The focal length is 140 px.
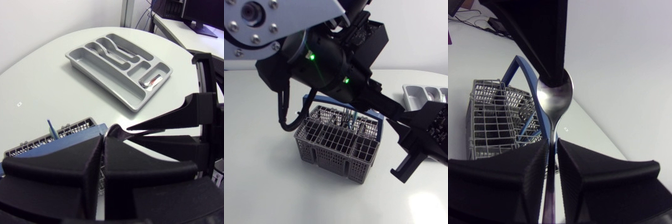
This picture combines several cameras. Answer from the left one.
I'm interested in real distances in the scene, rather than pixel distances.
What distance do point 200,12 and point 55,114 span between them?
48.90 inches

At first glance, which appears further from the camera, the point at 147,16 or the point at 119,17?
the point at 147,16

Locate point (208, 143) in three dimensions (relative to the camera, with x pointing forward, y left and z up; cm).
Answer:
(11.1, -9.3, -3.2)

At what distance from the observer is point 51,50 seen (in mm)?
612

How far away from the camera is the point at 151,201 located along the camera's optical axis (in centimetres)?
3.4

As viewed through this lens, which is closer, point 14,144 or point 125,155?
point 125,155

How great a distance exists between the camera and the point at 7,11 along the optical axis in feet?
1.181

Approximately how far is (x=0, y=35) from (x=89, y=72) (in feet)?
1.534

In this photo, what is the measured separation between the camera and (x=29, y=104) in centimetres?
43.9

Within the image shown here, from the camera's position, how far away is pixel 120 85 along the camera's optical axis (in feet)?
1.665

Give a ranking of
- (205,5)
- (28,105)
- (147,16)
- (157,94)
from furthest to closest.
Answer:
(147,16)
(205,5)
(157,94)
(28,105)

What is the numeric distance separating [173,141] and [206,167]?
47mm

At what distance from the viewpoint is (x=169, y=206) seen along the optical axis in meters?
0.031

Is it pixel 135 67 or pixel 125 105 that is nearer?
pixel 125 105

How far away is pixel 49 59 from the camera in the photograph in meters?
0.574

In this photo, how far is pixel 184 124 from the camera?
0.380 feet

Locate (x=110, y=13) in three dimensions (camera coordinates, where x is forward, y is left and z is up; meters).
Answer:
(0.924, 0.006, 0.774)

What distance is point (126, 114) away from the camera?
1.459 feet

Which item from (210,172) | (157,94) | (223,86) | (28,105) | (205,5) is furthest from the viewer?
(223,86)

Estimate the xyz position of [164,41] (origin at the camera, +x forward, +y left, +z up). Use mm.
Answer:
(724, -318, 410)

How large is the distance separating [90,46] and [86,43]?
0.080ft

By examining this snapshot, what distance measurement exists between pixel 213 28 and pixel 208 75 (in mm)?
1761

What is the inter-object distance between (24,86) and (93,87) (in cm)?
28.5
